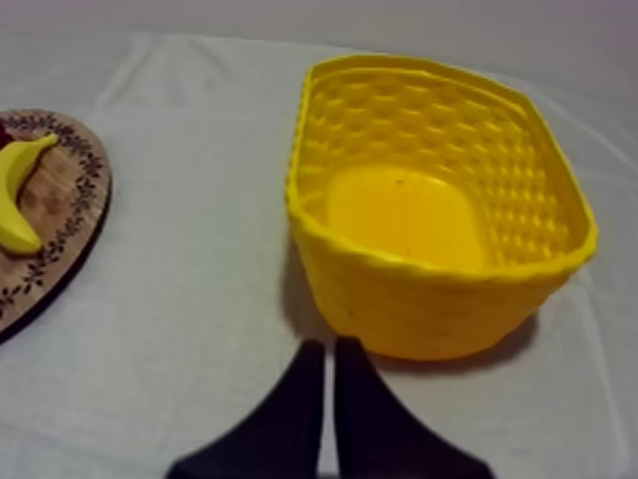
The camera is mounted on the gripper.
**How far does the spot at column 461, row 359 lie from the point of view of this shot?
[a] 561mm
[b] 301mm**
b

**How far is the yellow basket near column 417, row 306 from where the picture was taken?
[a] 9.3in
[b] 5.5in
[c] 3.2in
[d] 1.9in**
a

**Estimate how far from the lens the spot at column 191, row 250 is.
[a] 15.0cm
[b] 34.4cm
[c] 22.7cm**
b

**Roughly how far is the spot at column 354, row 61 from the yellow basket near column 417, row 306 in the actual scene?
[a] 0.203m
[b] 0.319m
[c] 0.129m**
a

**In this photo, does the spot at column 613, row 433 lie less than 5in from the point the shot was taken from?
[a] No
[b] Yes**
a

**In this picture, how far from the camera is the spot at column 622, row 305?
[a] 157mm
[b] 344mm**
b

